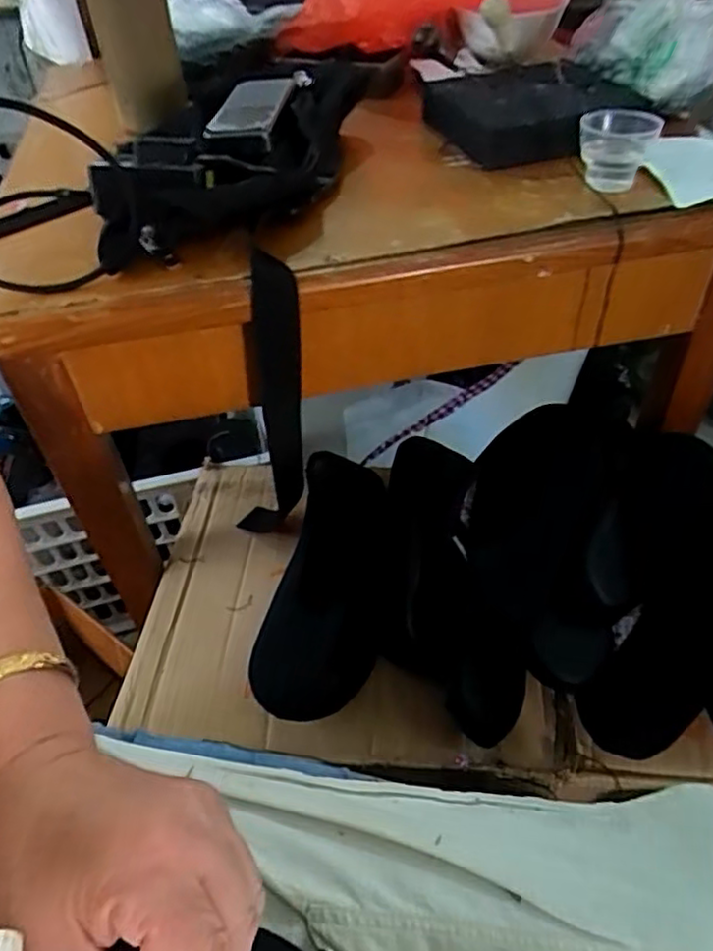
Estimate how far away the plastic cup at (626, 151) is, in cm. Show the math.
Edges: (618, 108), (618, 193)
Physical size ~ 6.3 cm
Apparent size = 193 - 108 = 85 px
Focal length ~ 660 px
Distance = focal length * physical size / apparent size = 660 * 6.3 / 85 = 48.9 cm
